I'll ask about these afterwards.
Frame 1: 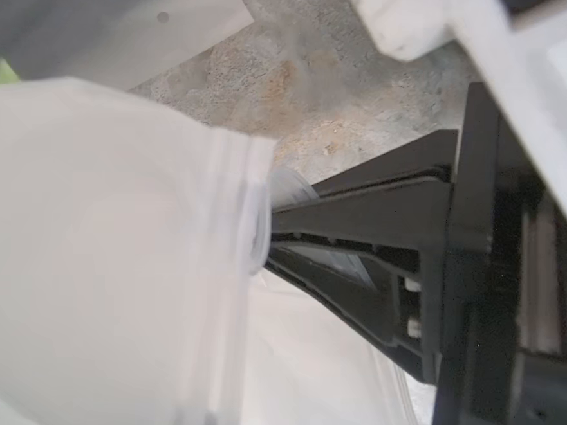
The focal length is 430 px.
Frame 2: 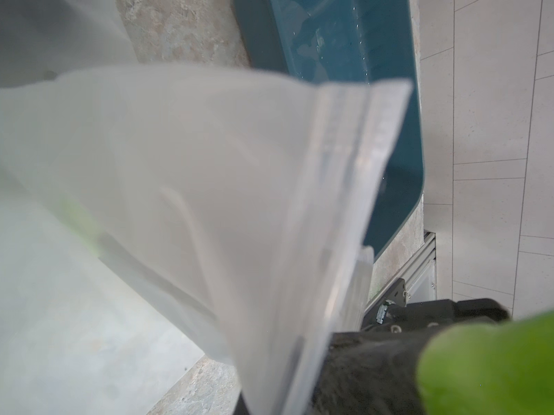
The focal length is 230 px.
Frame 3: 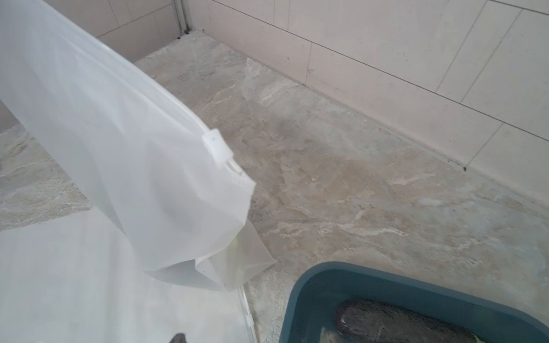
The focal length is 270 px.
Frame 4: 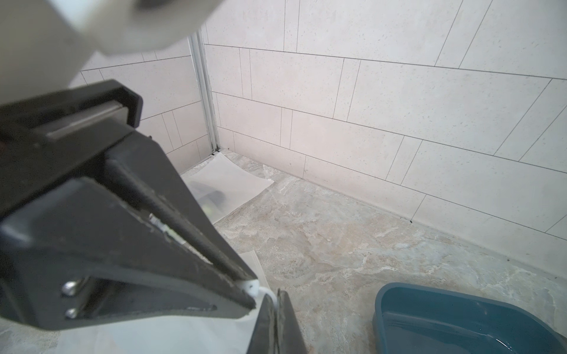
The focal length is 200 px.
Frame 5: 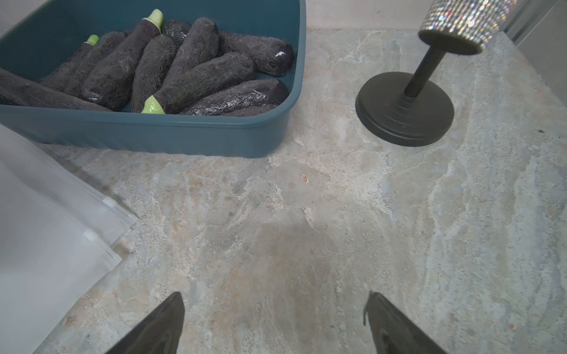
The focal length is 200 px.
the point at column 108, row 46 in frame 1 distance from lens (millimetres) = 276
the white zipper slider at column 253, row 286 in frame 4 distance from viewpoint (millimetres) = 98
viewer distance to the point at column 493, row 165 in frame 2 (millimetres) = 527
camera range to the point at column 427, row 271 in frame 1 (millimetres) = 121
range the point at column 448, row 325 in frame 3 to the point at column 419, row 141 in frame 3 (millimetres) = 291
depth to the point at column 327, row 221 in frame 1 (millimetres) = 137
